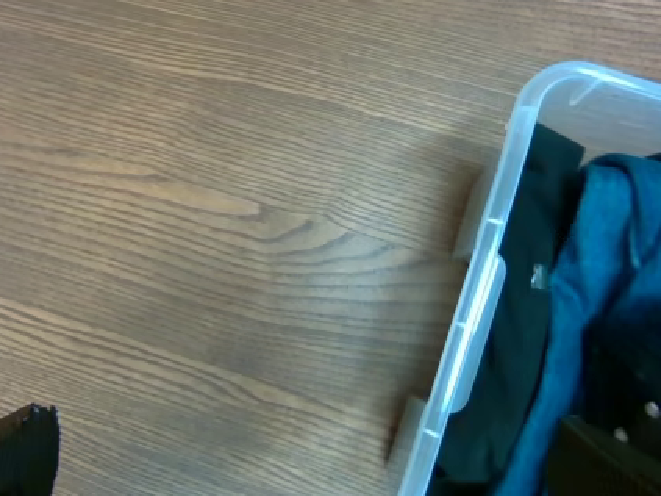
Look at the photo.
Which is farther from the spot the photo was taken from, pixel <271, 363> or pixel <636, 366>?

pixel <271, 363>

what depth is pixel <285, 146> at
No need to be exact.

38 cm

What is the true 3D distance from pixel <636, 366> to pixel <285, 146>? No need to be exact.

26 cm

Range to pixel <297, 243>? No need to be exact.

38 cm

